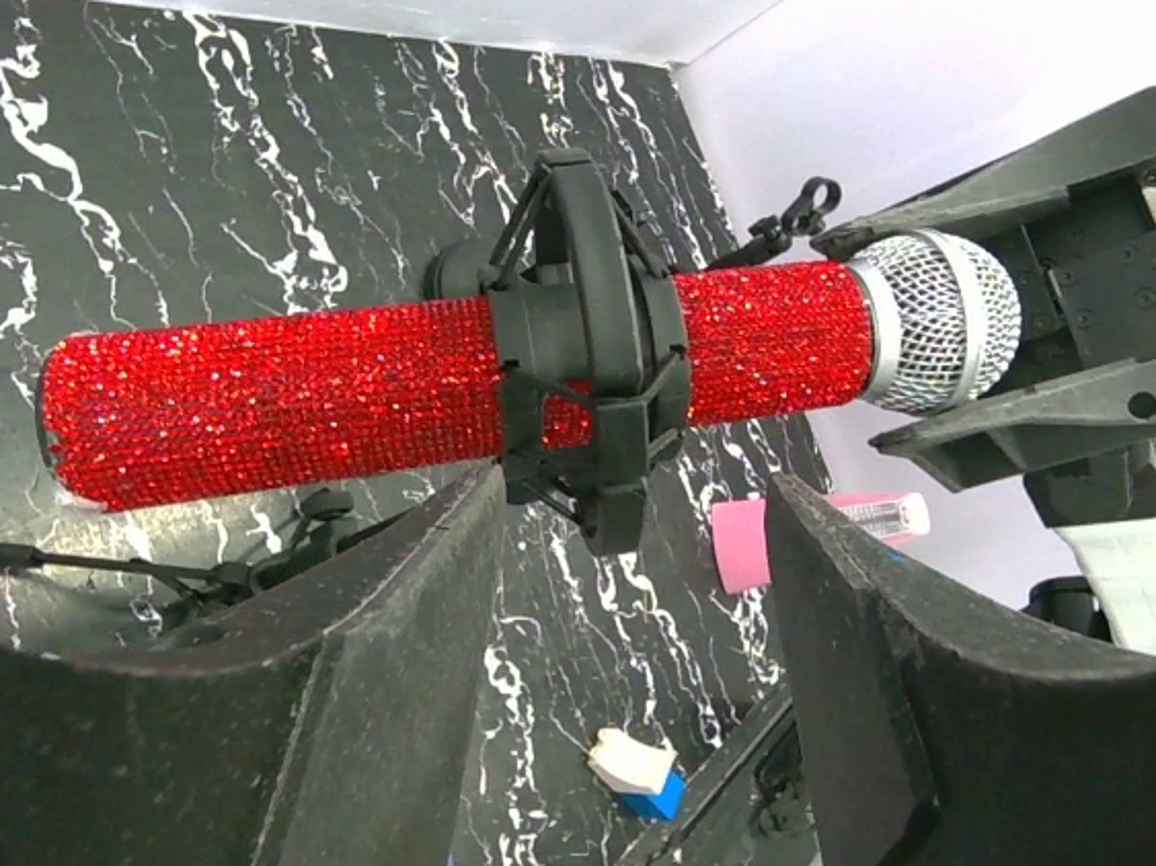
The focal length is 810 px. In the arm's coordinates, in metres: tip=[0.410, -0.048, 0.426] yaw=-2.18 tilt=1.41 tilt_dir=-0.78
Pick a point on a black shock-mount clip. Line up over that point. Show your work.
Black shock-mount clip: pixel (590, 335)
Going straight down, the gripper lands at: (48, 671)
Error right in the picture ≈ -0.012 m (as if seen from straight overhead; perspective puts the point's pixel right of the landing spot)
Error up in the picture ≈ 0.027 m
Picture right, in the arm's axes = (cos(yaw), sin(yaw)) = (cos(-2.18), sin(-2.18)) = (-0.572, -0.820)
Picture up, in the arm's axes = (-sin(yaw), cos(yaw)) = (0.820, -0.572)
Move = error right × picture right + error up × picture up = -0.012 × (-0.572, -0.820) + 0.027 × (0.820, -0.572) = (0.029, -0.006) m
Goal = tip + move = (0.410, -0.048) + (0.029, -0.006) = (0.439, -0.054) m
Distance to move = √(0.029² + (-0.006)²) = 0.030 m
Lined up before moving (within 0.02 m)? 0.030 ≥ 0.02, so no
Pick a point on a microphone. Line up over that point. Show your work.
Microphone: pixel (167, 413)
Going straight down, the gripper lands at: (48, 671)
Error right in the picture ≈ -0.062 m (as if seen from straight overhead; perspective puts the point's pixel right of the landing spot)
Error up in the picture ≈ 0.014 m
Picture right, in the arm's axes = (cos(yaw), sin(yaw)) = (cos(-2.18), sin(-2.18)) = (-0.572, -0.820)
Picture up, in the arm's axes = (-sin(yaw), cos(yaw)) = (0.820, -0.572)
Move = error right × picture right + error up × picture up = -0.062 × (-0.572, -0.820) + 0.014 × (0.820, -0.572) = (0.047, 0.043) m
Goal = tip + move = (0.410, -0.048) + (0.047, 0.043) = (0.457, -0.005) m
Distance to move = √(0.047² + 0.043²) = 0.064 m
Lined up before moving (within 0.02 m)? 0.064 ≥ 0.02, so no
